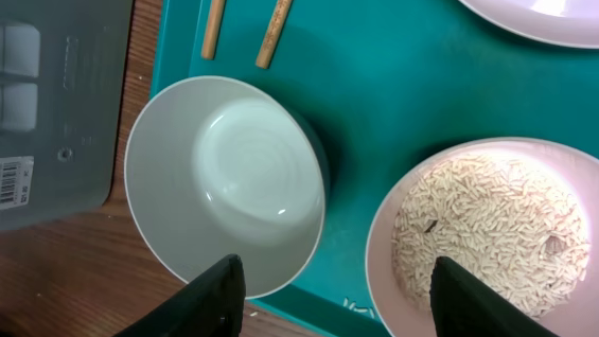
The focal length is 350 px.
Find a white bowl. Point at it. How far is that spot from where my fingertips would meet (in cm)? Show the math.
Where the fingertips would meet: at (335, 274), depth ≈ 9.5 cm
White bowl: at (225, 181), depth ≈ 22.6 cm
Forward = object depth - fingertip depth = 22.6 - 9.5 = 13.1 cm
Right of the fingertips ≈ -7.3 cm
Down from the fingertips ≈ -1.3 cm
Straight-line distance = √(forward² + right² + down²) = √(13.1² + (-7.3)² + (-1.3)²) = 15.1 cm
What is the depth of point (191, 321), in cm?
6.4
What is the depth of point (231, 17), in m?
0.21
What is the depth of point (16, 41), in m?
0.18
